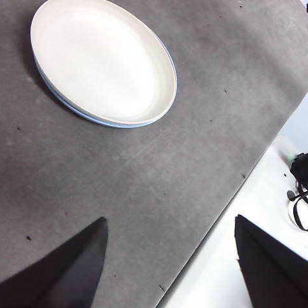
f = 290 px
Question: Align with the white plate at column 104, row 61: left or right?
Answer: Left

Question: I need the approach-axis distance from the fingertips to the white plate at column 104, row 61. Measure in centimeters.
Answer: 33.4 cm

